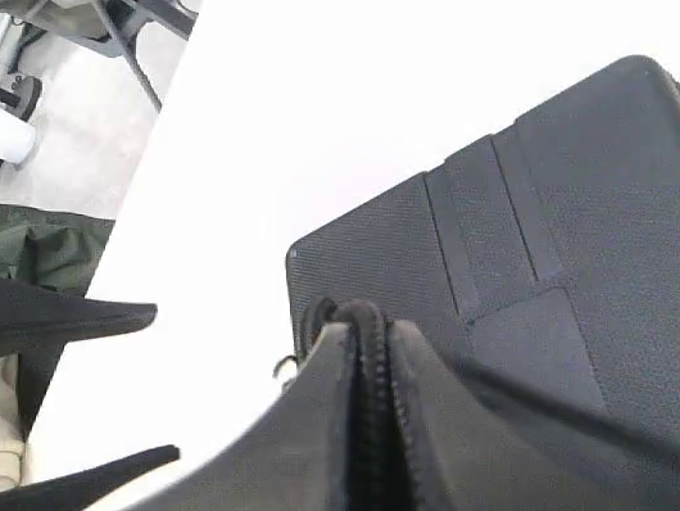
Q1. What is the distance between the camera and the point at (4, 476)?
A1. ~60.0 centimeters

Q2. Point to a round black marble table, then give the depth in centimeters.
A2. I can't answer that: there isn't a round black marble table in the photo.

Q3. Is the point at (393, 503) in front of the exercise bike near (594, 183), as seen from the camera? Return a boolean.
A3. I don't see an exercise bike.

